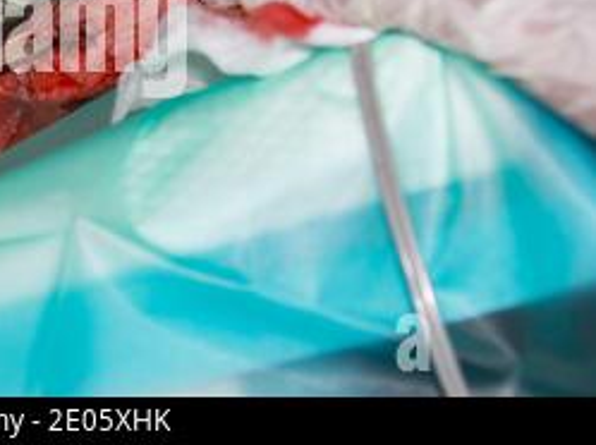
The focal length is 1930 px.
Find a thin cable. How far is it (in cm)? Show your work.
Position in the image: (405, 228)
Edge pixels: (355, 49), (453, 395)
Size in the image = √((453 - 355)² + (395 - 49)²) = 360 px
Physical size ≈ 16.0 cm
Distance from the camera = focal length × physical size / size in the image = 1930 × 16.0 / 360 = 85.8 cm
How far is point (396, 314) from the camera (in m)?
0.873
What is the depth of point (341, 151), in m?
0.882
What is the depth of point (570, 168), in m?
0.875
